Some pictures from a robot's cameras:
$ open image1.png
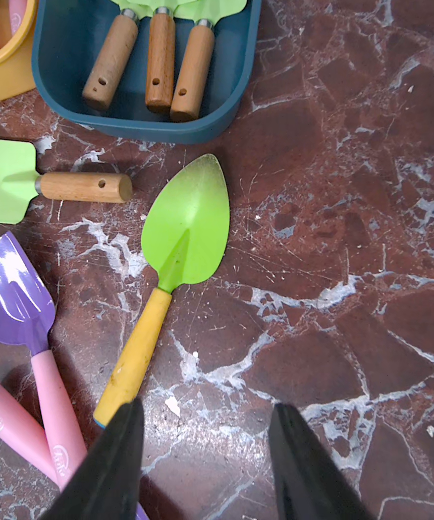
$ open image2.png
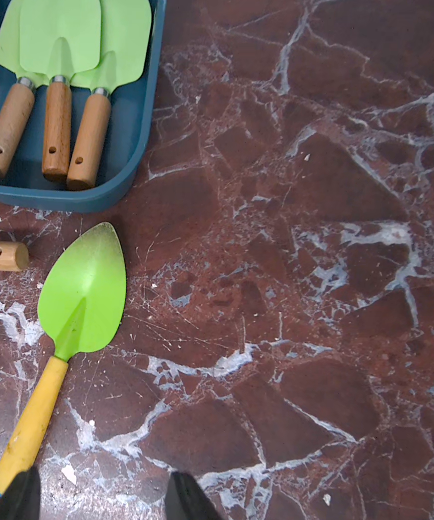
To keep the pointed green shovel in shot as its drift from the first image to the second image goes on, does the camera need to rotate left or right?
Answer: left
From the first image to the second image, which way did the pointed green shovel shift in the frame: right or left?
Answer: left
